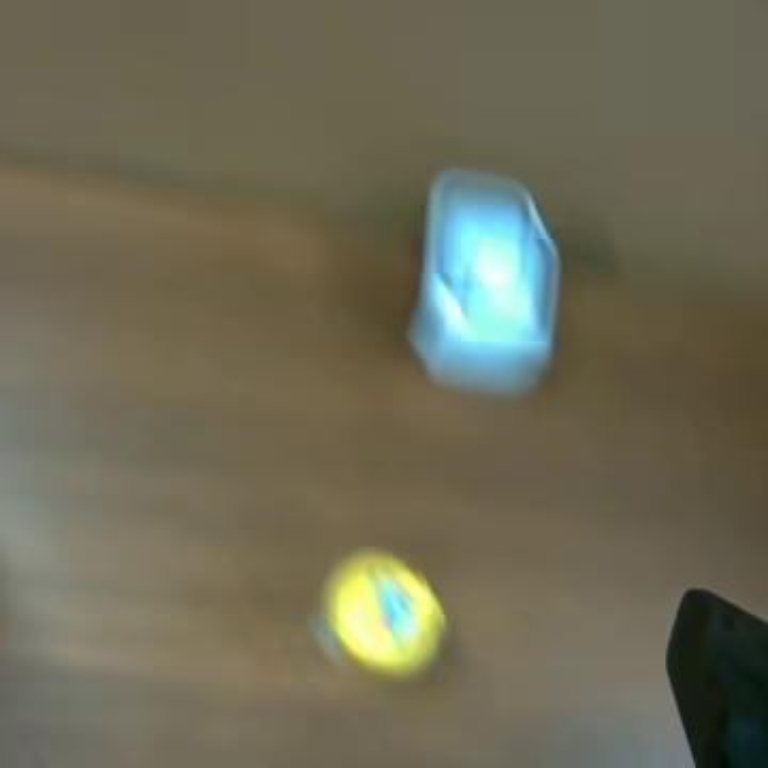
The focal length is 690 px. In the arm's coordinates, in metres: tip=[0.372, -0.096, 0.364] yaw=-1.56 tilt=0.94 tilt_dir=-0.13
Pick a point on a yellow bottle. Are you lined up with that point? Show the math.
Yellow bottle: pixel (382, 621)
Where the gripper would land if lowered vertically: (207, 710)
Offset right in the image: about 0.091 m
Offset up in the image: about 0.044 m
Image right, in the arm's axes = (cos(yaw), sin(yaw)) = (cos(-1.56), sin(-1.56)) = (0.011, -1.000)
Image up, in the arm's axes = (-sin(yaw), cos(yaw)) = (1.000, 0.011)
Move = offset right * image right + offset up * image up = 0.091 * (0.011, -1.000) + 0.044 * (1.000, 0.011) = (0.045, -0.091) m
Goal = tip + move = (0.372, -0.096) + (0.045, -0.091) = (0.417, -0.187) m
Distance to move = sqrt(0.045^2 + (-0.091)^2) = 0.102 m
Lined up (within 0.02 m)? 0.102 >= 0.02, so no
